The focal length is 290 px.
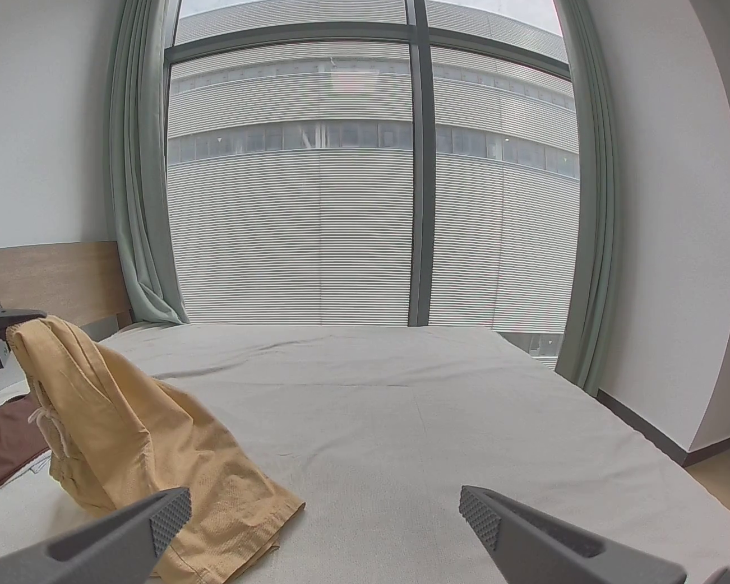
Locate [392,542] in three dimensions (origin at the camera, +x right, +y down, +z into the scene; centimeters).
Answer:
(4.7, 31.9, 29.2)

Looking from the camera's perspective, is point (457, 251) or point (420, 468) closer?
point (420, 468)

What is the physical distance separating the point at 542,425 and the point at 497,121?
1.548 metres

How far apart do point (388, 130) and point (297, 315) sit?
43.99 inches

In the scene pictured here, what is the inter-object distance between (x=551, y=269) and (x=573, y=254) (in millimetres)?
185

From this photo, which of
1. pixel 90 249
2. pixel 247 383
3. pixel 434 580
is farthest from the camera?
pixel 90 249

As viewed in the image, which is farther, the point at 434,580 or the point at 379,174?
the point at 379,174

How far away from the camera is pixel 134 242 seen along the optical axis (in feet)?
3.987

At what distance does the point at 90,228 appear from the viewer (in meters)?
1.089

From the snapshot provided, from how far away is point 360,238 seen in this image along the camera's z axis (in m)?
1.548

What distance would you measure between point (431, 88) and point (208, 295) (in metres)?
1.605

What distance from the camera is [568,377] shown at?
1.490 m

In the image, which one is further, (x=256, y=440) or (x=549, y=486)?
(x=256, y=440)

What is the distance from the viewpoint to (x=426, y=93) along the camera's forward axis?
1382 millimetres

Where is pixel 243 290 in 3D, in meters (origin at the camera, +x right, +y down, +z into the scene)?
(-0.645, -0.024, 1.469)

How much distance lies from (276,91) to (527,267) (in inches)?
65.10

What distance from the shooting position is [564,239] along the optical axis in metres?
1.543

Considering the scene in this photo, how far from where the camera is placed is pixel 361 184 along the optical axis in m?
1.523

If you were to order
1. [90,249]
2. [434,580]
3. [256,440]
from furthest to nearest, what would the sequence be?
[90,249]
[256,440]
[434,580]

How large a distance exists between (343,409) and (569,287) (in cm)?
161.3

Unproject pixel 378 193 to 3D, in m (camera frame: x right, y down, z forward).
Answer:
(0.075, -0.522, 1.542)

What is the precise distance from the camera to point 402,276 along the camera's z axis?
5.255ft

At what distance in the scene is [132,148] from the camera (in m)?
1.162
